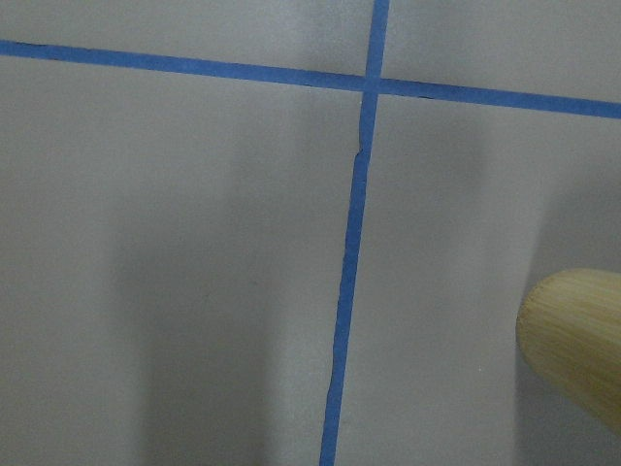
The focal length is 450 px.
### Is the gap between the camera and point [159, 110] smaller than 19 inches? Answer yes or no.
Yes

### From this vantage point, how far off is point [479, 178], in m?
Its depth is about 0.295 meters.

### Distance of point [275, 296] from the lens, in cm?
30.1 centimeters, roughly.

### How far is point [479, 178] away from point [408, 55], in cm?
About 9.3 centimeters apart.

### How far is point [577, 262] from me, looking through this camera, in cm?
Looks like 29.6 centimeters.

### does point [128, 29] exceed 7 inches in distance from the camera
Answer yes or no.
Yes

